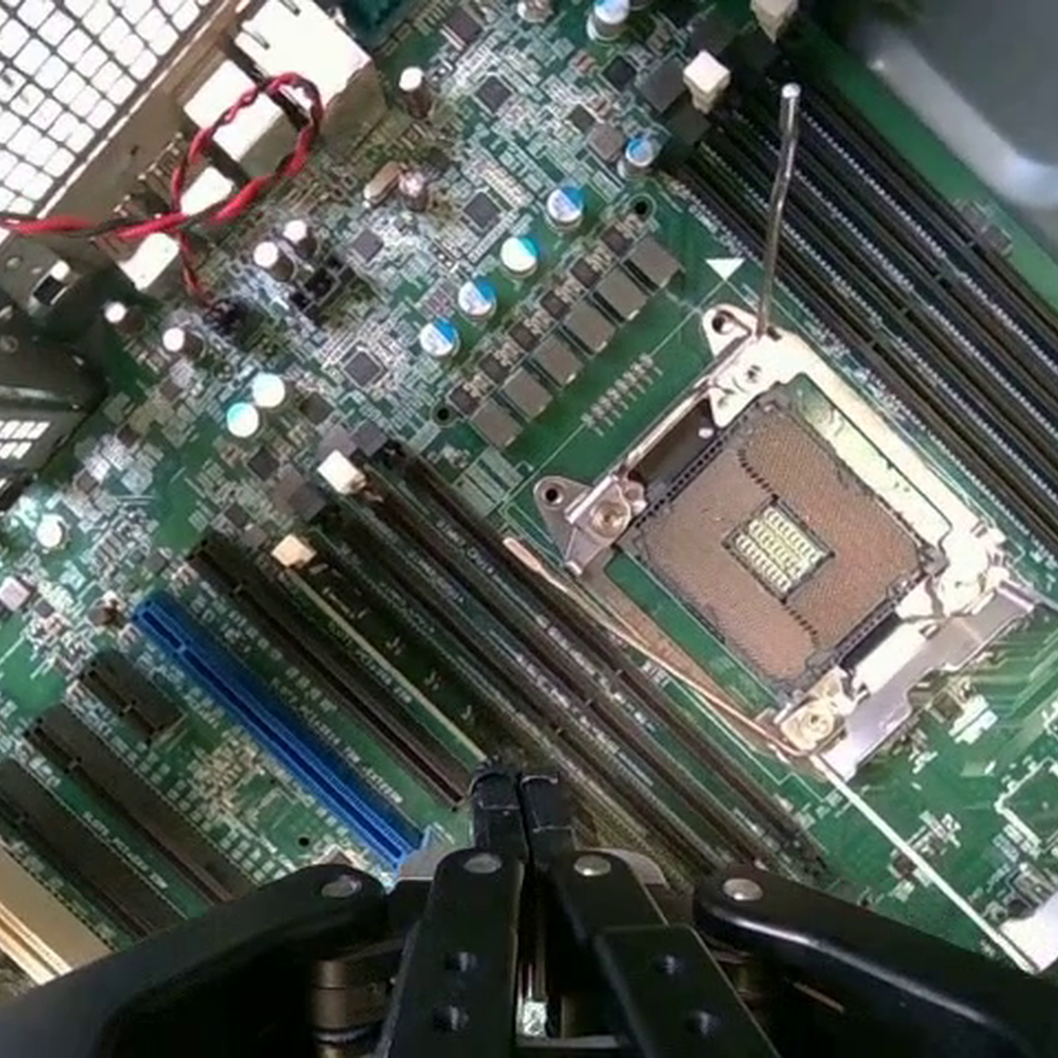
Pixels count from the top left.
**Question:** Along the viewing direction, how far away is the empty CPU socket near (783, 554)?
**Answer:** 0.21 meters.

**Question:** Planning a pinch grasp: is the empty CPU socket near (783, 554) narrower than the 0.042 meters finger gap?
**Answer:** No.

